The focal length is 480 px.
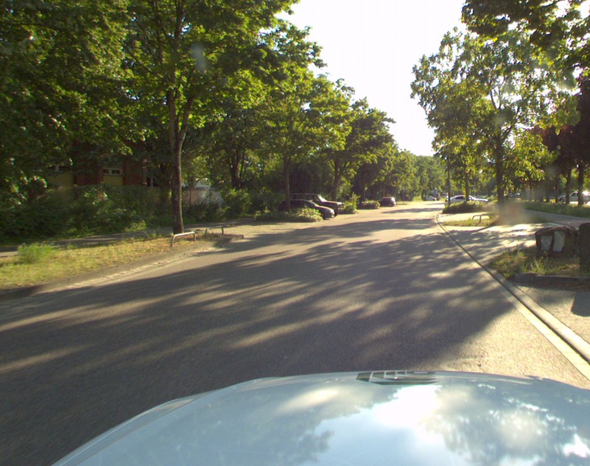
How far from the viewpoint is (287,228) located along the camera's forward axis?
81.7 feet

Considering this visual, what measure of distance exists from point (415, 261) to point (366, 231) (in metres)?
9.31

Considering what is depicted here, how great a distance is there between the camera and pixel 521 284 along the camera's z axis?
24.0 feet

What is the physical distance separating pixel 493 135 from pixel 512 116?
3.56 m

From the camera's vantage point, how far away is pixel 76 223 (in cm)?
2168

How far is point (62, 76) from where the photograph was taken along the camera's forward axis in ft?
50.2

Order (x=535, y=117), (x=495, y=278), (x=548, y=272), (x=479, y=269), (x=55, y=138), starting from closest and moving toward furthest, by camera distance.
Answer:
(x=548, y=272), (x=495, y=278), (x=479, y=269), (x=55, y=138), (x=535, y=117)

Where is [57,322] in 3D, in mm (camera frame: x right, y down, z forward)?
(-2920, 1096, 7061)

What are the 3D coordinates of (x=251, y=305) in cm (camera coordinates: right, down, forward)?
(-51, 95, 691)

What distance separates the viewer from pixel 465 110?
787 inches

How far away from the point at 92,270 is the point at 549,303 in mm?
8812

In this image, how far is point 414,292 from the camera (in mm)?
7267

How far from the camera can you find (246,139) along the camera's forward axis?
36.4 meters

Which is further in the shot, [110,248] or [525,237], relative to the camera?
[110,248]

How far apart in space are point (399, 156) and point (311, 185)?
26.9 meters

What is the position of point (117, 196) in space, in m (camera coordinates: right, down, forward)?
(-8.63, -1.96, 26.67)

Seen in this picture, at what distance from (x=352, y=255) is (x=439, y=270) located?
3.18m

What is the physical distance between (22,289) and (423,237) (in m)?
11.4

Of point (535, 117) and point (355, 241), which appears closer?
point (355, 241)

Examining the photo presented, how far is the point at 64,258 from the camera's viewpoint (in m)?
13.6

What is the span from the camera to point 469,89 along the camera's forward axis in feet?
76.5

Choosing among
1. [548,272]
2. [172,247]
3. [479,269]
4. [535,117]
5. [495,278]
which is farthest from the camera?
[535,117]

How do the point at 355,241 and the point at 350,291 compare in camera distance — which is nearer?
the point at 350,291
